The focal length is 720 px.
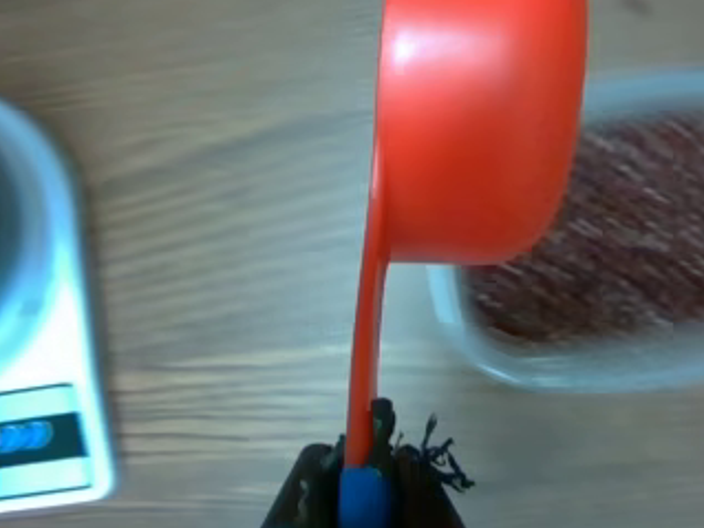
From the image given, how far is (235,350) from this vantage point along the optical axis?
37.7 cm

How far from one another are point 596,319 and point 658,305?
0.027m

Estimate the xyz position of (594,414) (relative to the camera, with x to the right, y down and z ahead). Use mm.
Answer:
(119, 73, 349)

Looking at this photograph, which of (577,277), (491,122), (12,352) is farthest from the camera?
(12,352)

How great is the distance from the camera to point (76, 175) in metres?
0.389

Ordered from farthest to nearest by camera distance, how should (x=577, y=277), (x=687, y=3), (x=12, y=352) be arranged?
(x=12, y=352), (x=687, y=3), (x=577, y=277)

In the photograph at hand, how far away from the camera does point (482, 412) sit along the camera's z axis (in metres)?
0.358

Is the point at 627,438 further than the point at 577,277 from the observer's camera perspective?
Yes

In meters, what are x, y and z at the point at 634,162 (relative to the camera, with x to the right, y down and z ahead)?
(0.124, -0.044, 0.306)

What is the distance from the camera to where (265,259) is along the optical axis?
37.3cm

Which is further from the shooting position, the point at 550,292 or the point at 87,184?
the point at 87,184

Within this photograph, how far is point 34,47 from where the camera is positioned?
392mm

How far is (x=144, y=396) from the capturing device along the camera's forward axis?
0.384 m

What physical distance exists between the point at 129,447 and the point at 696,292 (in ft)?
0.950

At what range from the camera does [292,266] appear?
0.371 metres

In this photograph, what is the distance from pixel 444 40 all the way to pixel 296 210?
0.284 m

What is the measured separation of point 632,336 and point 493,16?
25.1cm

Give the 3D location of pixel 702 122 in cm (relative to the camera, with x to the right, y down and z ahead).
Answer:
(15.4, -6.2, 30.3)

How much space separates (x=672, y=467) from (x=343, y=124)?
0.234 metres

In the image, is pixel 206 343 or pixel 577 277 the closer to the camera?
pixel 577 277

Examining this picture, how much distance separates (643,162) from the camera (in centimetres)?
30.5

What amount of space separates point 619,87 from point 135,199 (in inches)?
9.76

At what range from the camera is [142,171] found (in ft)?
1.256
